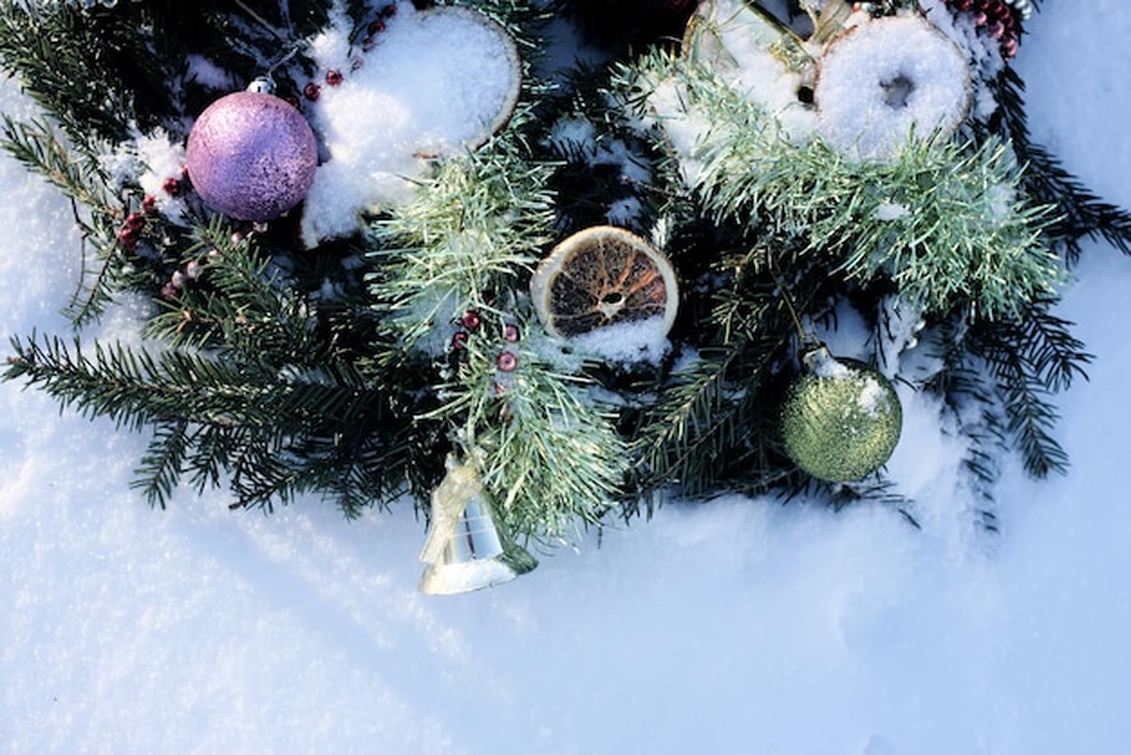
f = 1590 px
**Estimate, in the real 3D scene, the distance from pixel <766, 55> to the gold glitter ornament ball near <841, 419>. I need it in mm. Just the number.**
163

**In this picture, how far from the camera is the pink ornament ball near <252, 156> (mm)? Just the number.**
663

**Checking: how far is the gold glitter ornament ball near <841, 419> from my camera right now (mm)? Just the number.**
692

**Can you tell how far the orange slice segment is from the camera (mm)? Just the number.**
677

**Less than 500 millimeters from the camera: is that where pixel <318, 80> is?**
no

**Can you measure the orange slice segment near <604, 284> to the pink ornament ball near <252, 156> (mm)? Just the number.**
157

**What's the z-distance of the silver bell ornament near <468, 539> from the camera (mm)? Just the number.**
686

